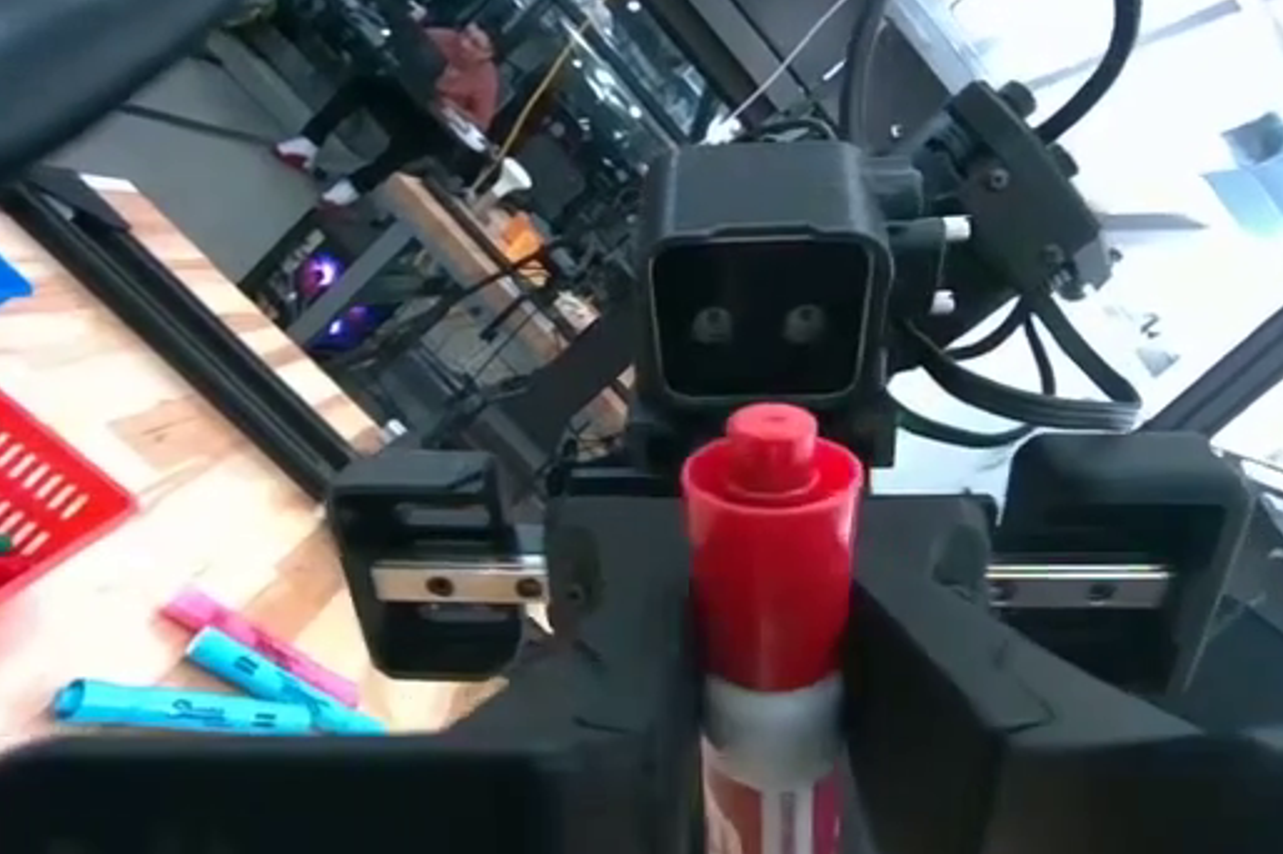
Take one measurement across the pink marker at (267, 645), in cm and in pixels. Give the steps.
Actual span ≈ 11.6 cm
Endpoints: (175, 600), (358, 691)
Apparent span = √((358 − 175)² + (691 − 600)²) = 204 px
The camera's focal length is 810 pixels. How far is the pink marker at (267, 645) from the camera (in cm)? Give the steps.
Depth = focal length × actual span ÷ apparent span = 810 × 11.6 ÷ 204 = 46.1 cm
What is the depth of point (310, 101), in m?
4.066
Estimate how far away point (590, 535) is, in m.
0.150
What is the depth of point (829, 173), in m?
0.160
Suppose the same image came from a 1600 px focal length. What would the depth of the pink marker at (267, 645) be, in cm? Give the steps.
Depth = focal length × actual span ÷ apparent span = 1600 × 11.6 ÷ 204 = 91.0 cm
